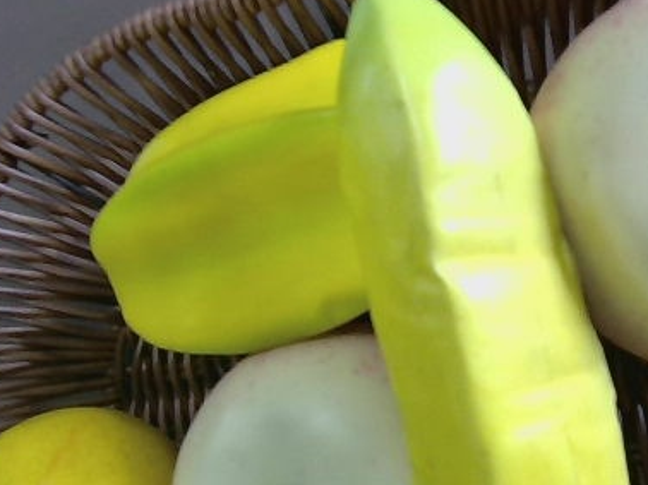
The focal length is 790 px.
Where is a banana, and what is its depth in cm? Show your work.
Position in the image: (491, 347)
Edge pixels: (388, 361), (591, 330)
Size in pixels = sqrt((591 - 388)**2 + (361 - 330)**2) = 205 px
Physical size ~ 3.6 cm
Depth = focal length * physical size / size in pixels = 790 * 3.6 / 205 = 13.9 cm
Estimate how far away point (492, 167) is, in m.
0.13
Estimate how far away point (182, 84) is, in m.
0.22
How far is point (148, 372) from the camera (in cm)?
25.5
